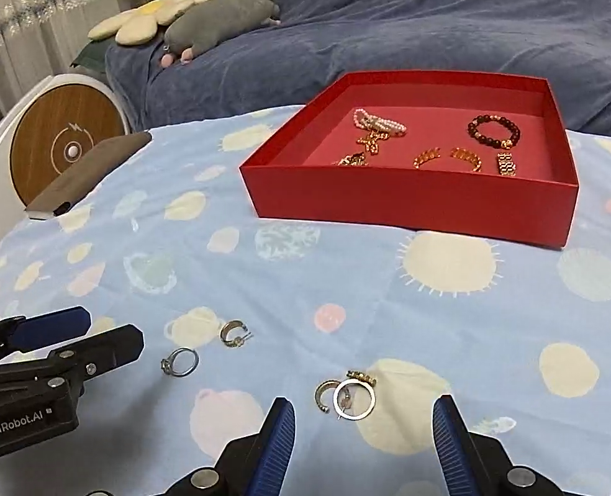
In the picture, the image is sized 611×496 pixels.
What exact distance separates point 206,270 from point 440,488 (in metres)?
0.216

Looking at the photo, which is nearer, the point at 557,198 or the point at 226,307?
the point at 557,198

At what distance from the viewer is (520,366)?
0.165 meters

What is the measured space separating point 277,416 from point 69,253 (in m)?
0.382

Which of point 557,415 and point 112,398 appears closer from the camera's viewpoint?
point 557,415

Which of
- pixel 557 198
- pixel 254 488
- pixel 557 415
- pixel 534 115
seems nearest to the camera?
pixel 254 488

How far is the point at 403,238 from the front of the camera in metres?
0.257

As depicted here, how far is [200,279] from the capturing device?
10.87 inches

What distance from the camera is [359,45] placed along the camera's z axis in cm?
82.9

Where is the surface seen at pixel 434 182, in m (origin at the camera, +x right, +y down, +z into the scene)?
(0.079, -0.043, 0.228)

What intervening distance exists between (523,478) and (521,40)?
910 mm

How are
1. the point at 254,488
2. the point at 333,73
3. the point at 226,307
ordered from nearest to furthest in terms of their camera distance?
1. the point at 254,488
2. the point at 226,307
3. the point at 333,73

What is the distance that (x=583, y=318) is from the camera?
6.84 inches

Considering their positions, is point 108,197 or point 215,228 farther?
point 108,197

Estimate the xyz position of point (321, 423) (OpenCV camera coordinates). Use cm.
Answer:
(0.6, 8.4, 17.1)

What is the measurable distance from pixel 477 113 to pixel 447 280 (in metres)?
0.267

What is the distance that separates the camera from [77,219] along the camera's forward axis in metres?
0.433

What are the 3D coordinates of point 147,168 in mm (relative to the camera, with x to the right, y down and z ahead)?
(-215, -112, 481)

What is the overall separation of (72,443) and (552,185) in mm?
338

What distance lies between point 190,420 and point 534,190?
0.238 meters

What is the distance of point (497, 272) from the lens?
8.46 inches

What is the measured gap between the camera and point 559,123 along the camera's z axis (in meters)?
0.255

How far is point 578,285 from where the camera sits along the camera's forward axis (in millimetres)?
191
